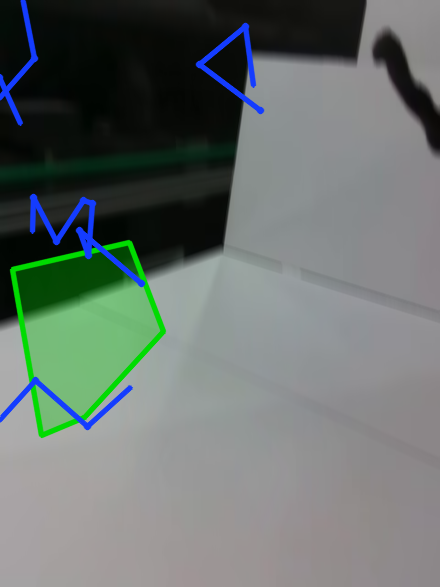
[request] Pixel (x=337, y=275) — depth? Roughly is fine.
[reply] It's roughly 979 mm from the lens.
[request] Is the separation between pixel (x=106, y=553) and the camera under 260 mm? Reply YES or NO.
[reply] NO
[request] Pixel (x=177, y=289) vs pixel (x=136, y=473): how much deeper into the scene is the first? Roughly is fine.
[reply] About 398 mm further away.
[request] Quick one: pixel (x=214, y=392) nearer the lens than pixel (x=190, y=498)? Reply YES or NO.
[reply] NO
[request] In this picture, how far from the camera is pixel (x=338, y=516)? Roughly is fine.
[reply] Pixel (x=338, y=516) sits about 495 mm away.
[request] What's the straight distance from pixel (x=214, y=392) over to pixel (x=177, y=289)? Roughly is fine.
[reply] That's roughly 299 mm.
